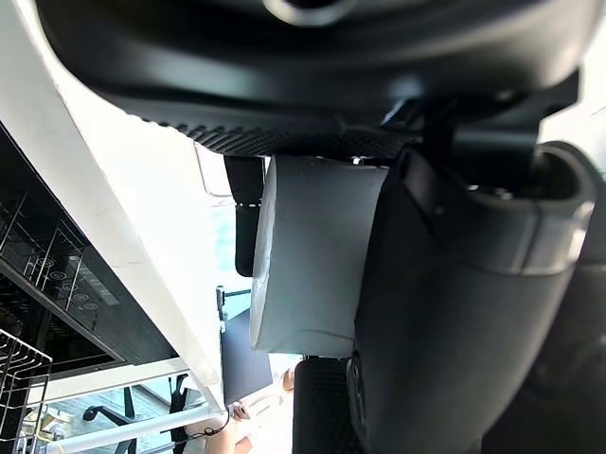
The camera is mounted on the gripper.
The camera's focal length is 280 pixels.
[request] Which lies at the greater depth: the point at (571, 58) or the point at (239, 212)?
[reply] the point at (239, 212)
[request] quick check: the point at (333, 432) or the point at (364, 49) closer to cam?
[reply] the point at (364, 49)
[request] How much distance separates the camera from the point at (274, 324)?
[reply] approximately 82 mm
[request] Give the depth of the point at (329, 166) relative to the camera.
[reply] approximately 82 mm
[request] What's the distance between the point at (399, 437) and the point at (333, 432)?
[reply] approximately 22 mm
